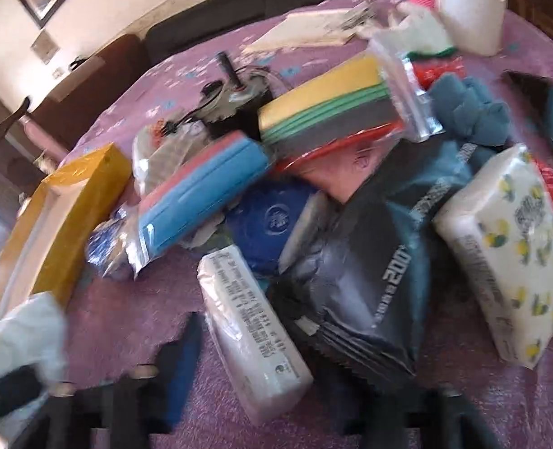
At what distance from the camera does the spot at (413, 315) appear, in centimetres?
6.9 centimetres from the camera.
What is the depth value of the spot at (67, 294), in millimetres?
Roughly 195 millimetres.
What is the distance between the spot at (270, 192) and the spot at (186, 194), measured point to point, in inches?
Best guess: 1.8 inches.
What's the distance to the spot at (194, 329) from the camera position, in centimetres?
The spot at (194, 329) sits about 9.5 centimetres away.
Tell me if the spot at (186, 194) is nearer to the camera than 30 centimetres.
yes
